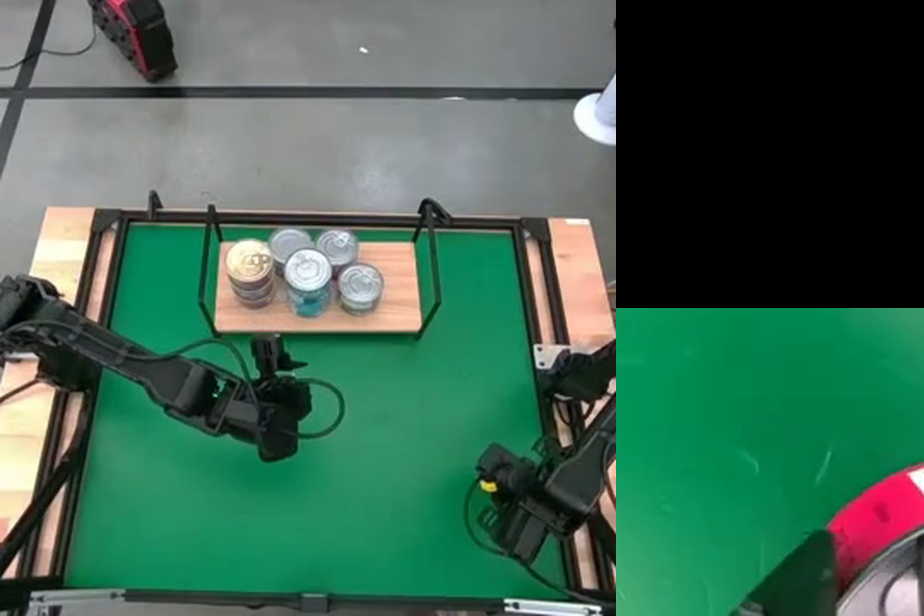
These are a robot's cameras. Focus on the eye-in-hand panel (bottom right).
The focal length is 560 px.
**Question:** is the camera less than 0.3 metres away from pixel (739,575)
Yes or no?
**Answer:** yes

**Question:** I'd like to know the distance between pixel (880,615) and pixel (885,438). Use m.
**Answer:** It's about 0.044 metres.

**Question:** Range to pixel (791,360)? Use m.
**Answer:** About 0.124 metres.

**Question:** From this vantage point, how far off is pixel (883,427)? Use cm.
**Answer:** Roughly 12.9 centimetres from the viewpoint.

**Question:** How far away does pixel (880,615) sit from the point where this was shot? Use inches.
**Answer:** Close to 4.0 inches.

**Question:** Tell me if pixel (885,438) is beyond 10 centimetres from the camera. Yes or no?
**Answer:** yes

